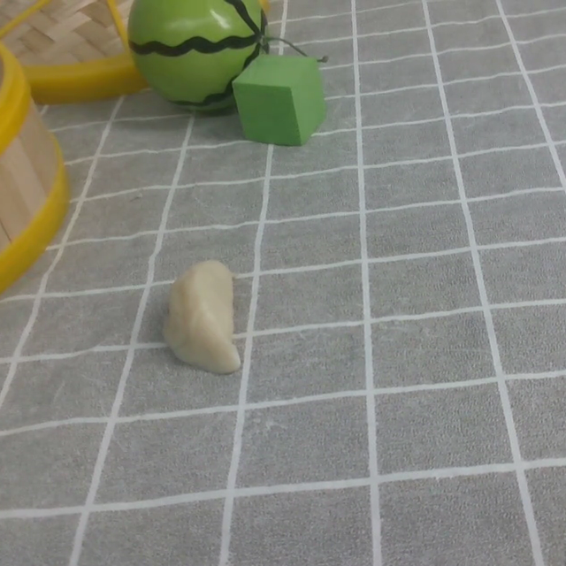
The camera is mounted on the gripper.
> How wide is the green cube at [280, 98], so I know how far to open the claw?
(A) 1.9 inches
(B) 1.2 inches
(A)
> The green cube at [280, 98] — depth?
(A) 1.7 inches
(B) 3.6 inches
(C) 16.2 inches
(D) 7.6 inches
(C)
